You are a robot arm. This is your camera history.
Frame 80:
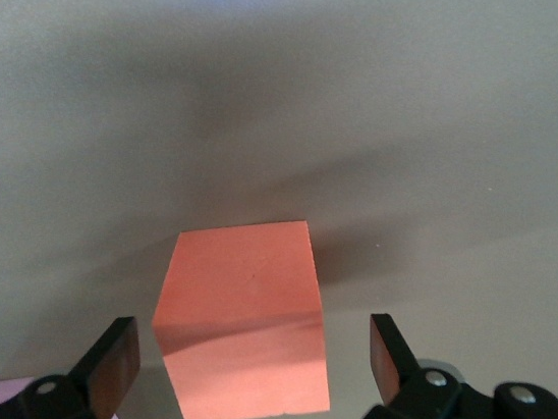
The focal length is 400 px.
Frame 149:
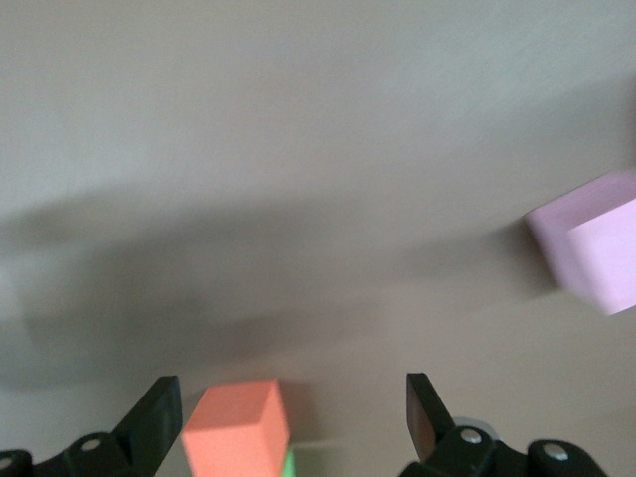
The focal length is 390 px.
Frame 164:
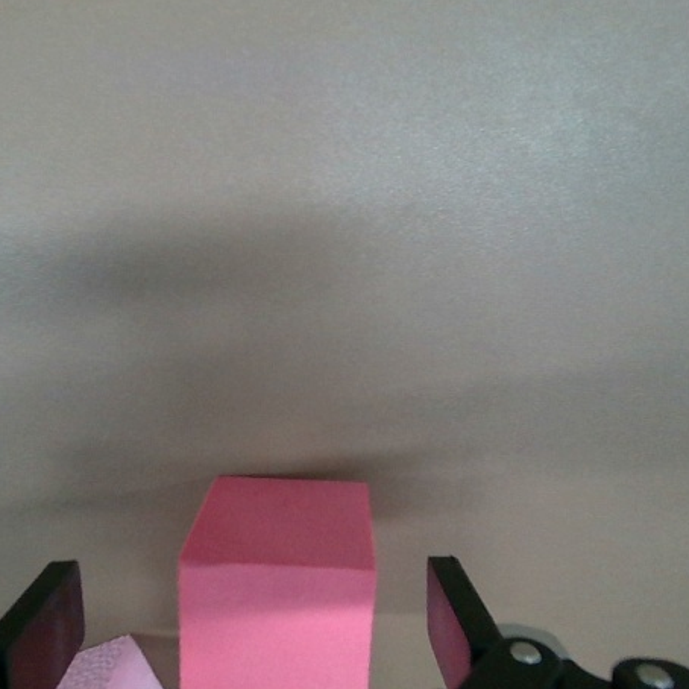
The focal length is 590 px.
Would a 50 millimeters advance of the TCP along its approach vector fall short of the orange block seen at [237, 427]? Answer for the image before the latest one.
Yes.
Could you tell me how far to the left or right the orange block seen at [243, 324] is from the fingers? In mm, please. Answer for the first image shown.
Left by 3 millimeters.
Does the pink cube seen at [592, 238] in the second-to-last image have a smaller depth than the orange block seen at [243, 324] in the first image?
No.
